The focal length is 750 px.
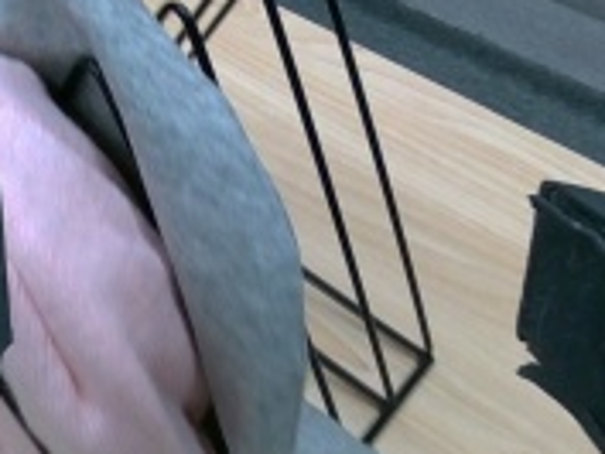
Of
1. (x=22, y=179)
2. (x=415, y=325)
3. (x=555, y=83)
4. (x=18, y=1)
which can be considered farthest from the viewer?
(x=555, y=83)

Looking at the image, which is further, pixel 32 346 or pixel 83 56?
pixel 83 56

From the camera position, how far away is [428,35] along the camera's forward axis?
1.416 meters

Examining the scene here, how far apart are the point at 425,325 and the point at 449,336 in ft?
0.081

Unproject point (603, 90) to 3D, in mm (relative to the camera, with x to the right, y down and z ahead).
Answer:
(519, -242, 1368)

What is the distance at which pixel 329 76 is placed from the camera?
45.1 centimetres

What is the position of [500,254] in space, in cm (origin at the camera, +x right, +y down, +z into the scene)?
(9.6, 1.3, 38.7)

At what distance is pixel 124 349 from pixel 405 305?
0.215 metres

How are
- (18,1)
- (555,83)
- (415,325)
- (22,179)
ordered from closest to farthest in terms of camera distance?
(22,179) < (18,1) < (415,325) < (555,83)

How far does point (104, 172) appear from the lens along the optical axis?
0.173 meters

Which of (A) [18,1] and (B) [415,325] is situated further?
(B) [415,325]

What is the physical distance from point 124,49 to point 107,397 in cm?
7.8

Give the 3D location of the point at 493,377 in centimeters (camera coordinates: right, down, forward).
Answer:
(8.2, 6.5, 34.5)

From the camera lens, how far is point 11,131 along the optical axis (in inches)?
6.00

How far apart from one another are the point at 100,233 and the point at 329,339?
0.644ft

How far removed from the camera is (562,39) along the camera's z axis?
4.745ft

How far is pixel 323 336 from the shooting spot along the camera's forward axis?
344 mm

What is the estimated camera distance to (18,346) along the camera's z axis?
6.16 inches

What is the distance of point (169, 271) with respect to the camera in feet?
0.586

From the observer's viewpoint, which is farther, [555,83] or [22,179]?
[555,83]

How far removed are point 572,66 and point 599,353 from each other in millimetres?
1418

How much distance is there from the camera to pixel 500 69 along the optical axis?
137.7 centimetres

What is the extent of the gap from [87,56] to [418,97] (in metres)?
0.299
